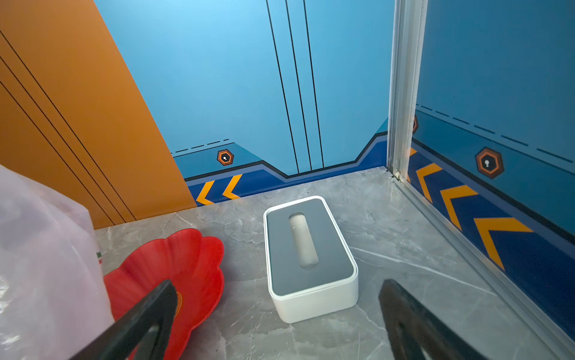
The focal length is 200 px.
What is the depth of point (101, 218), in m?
0.624
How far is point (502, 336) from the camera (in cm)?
23.2
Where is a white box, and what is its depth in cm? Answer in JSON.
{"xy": [312, 291], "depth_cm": 26.0}
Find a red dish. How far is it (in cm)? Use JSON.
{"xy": [182, 258], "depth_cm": 41.0}
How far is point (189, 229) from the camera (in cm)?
42.0
